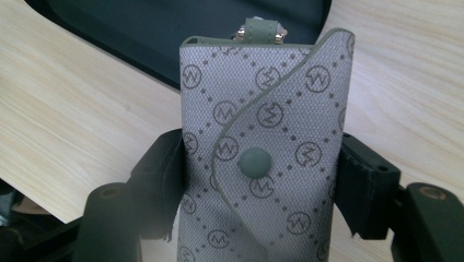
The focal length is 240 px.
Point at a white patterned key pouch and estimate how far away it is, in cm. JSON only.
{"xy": [265, 91], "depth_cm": 7.4}
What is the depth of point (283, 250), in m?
0.09
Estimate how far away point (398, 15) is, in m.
0.18
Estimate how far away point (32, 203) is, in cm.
27.2
